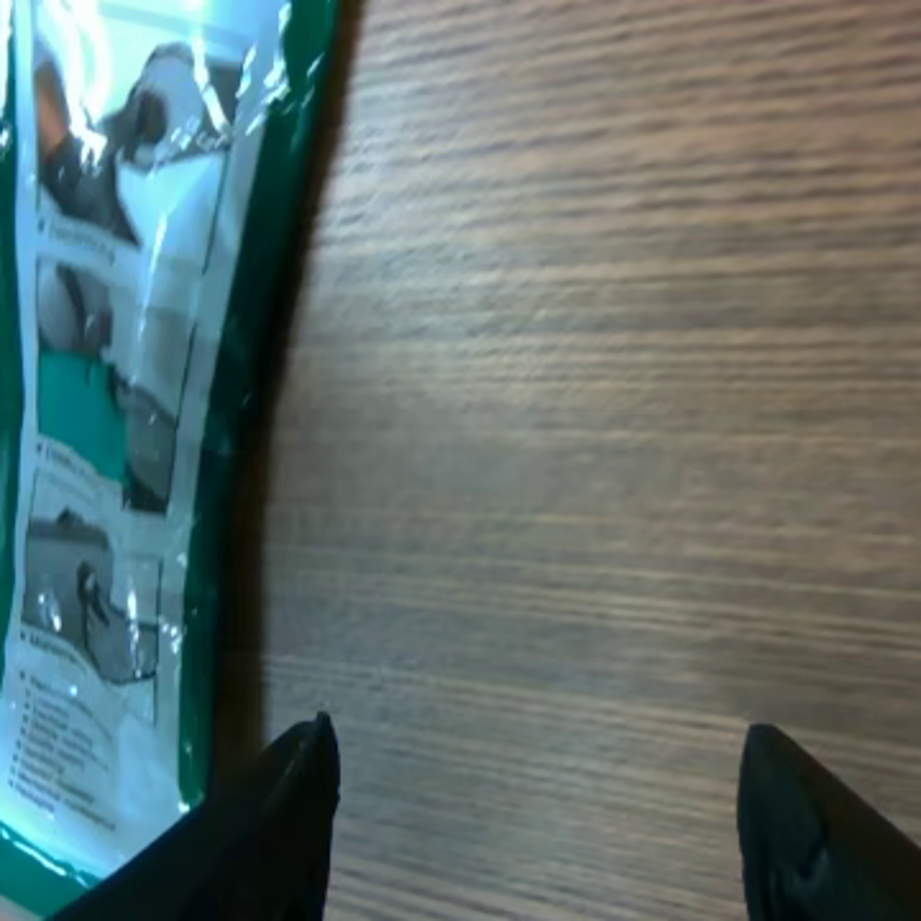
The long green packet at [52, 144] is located 14.3 cm from the end effector's fingertips.
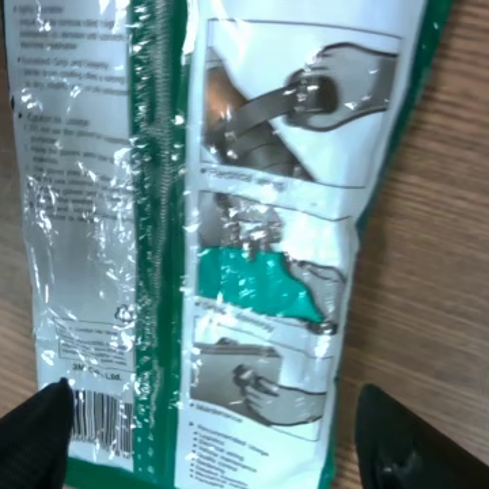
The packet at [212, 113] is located 7.9 cm from the end effector's fingertips.
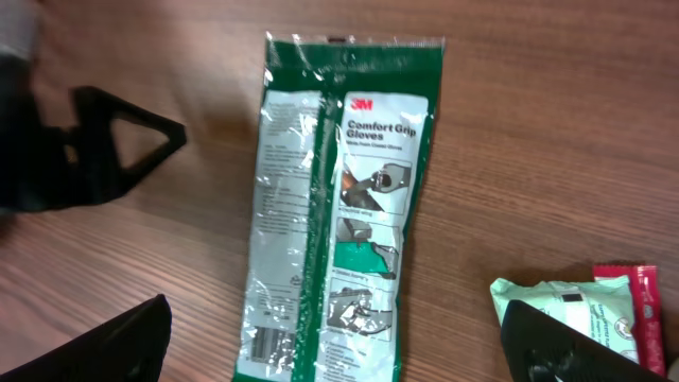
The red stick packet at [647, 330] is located 23.0 cm from the end effector's fingertips.
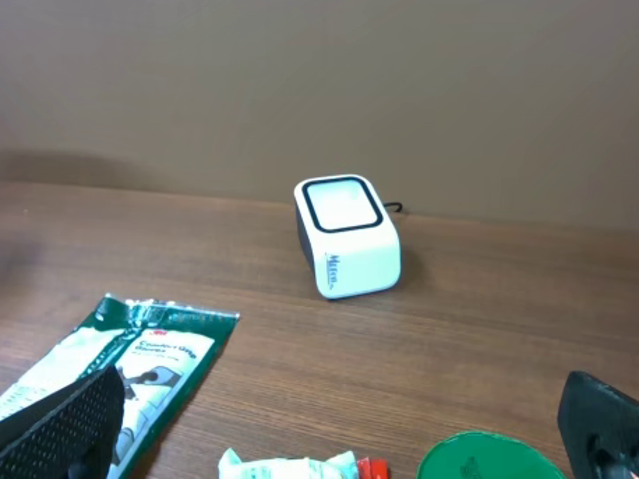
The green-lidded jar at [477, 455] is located 13.3 cm from the end effector's fingertips.
